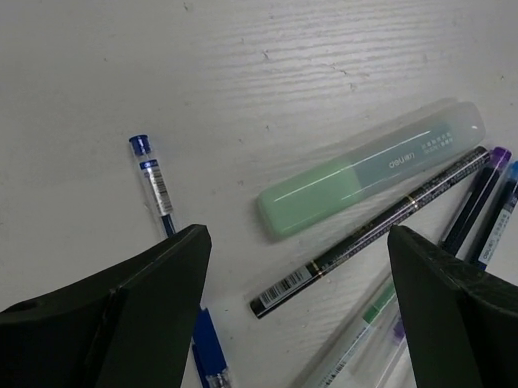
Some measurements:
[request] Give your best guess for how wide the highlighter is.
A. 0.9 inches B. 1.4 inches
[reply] A
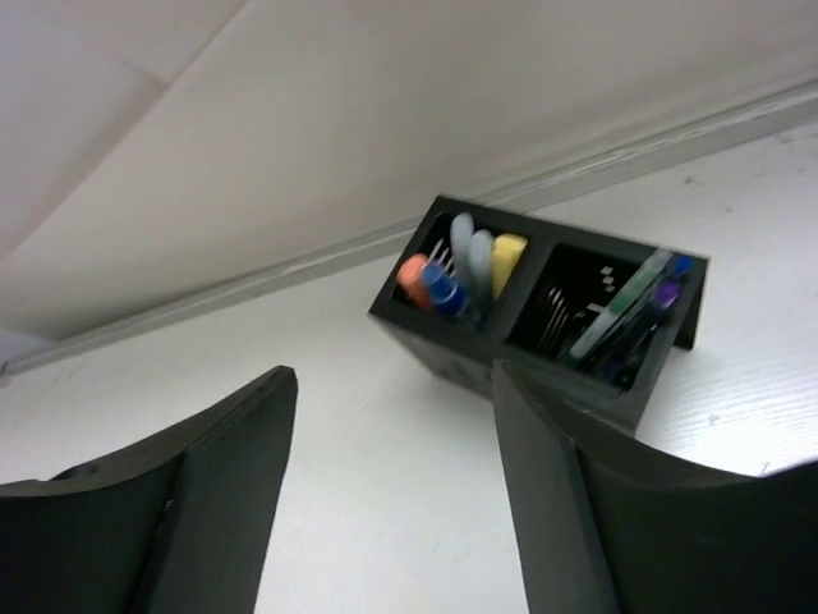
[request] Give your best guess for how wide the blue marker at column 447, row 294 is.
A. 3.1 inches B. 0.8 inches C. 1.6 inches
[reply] B
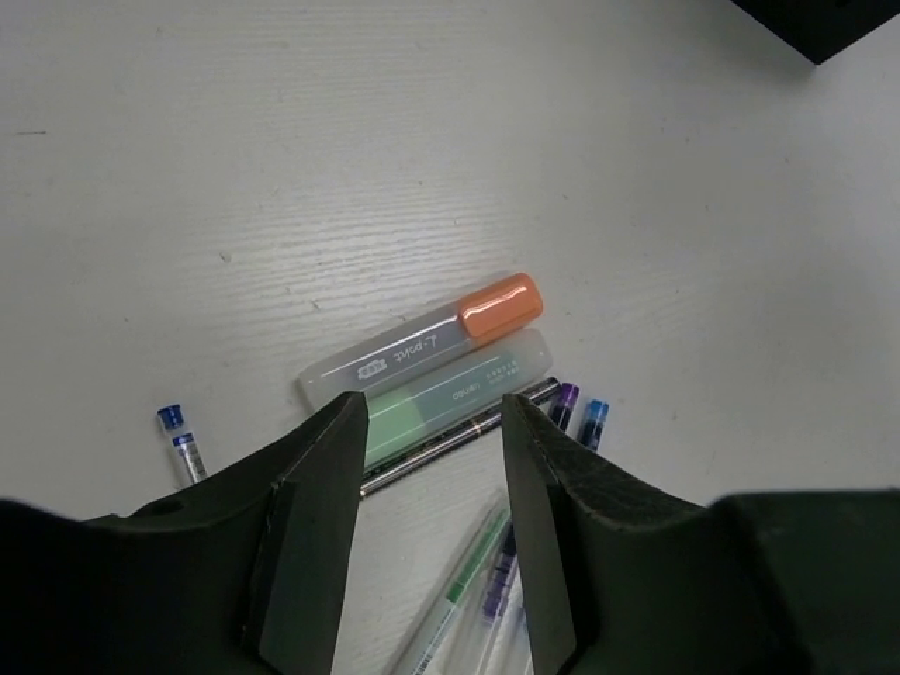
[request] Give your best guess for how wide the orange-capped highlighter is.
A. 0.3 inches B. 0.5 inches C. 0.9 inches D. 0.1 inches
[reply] C
